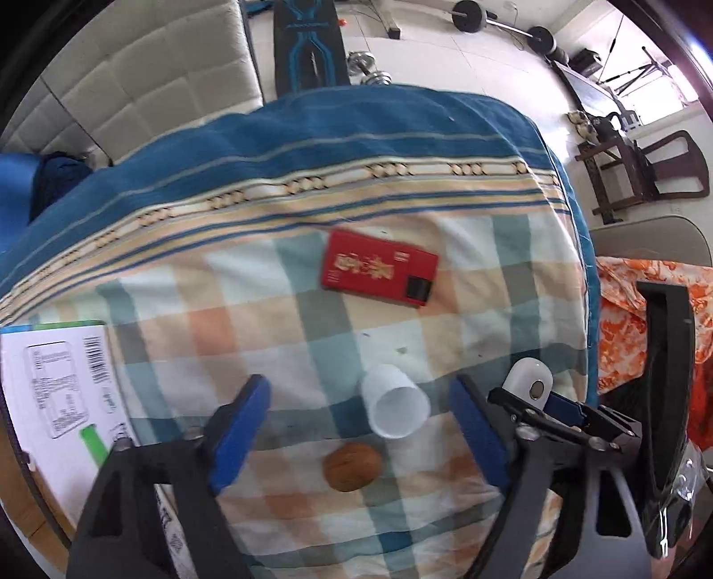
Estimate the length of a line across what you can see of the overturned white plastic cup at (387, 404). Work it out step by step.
Physical size ≈ 3.2 cm
Opposite edges: (368, 424), (412, 380)
Apparent size = sqrt((412 - 368)^2 + (424 - 380)^2) = 62 px
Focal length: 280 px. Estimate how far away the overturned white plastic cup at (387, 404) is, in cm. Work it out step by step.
Depth = focal length * physical size / apparent size = 280 * 3.2 / 62 = 14.5 cm
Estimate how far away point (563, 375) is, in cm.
18.8
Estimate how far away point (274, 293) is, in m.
0.158
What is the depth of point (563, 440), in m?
0.102
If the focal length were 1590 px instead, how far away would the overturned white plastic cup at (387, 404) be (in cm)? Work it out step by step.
Depth = focal length * physical size / apparent size = 1590 * 3.2 / 62 = 82.1 cm
